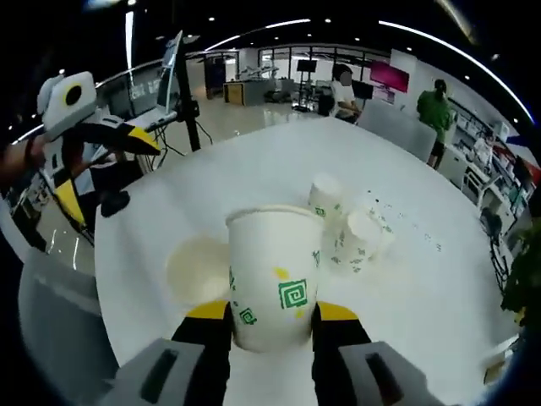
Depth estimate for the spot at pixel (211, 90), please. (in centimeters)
416
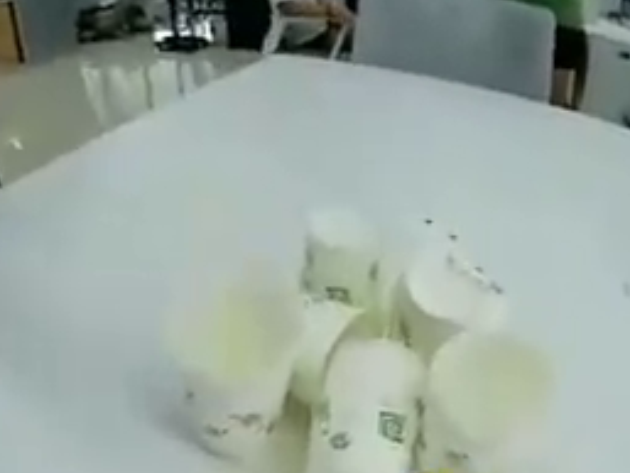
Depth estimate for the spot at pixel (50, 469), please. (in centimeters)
26
